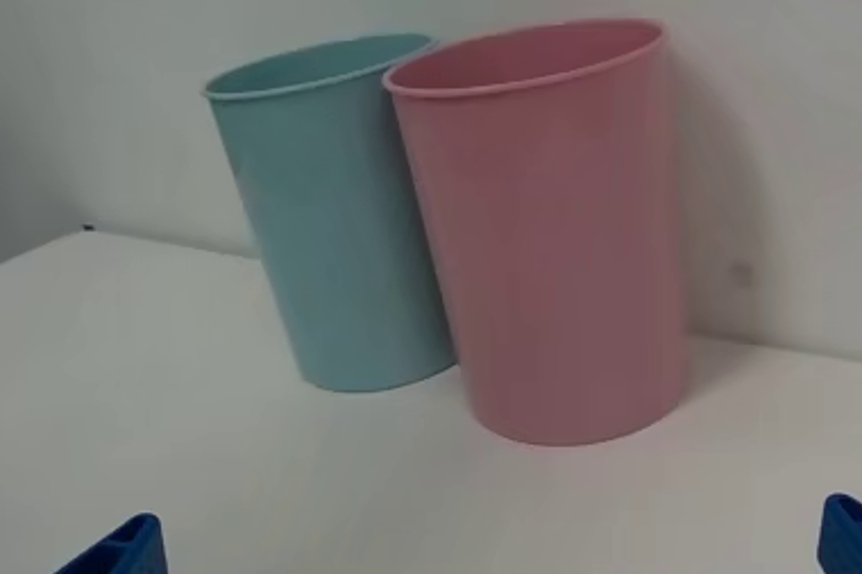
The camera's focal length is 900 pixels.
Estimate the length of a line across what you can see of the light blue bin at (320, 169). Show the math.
Physical size ~ 26.3 cm
Opposite edges: (317, 46), (341, 388)
Apparent size = sqrt((341 - 317)**2 + (388 - 46)**2) = 343 px
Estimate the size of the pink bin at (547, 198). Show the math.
Physical size ~ 26.8 cm
Opposite edges: (518, 30), (619, 435)
Apparent size = sqrt((619 - 518)**2 + (435 - 30)**2) = 417 px
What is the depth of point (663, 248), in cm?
50.6
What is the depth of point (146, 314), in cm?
81.8
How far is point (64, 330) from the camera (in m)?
0.815
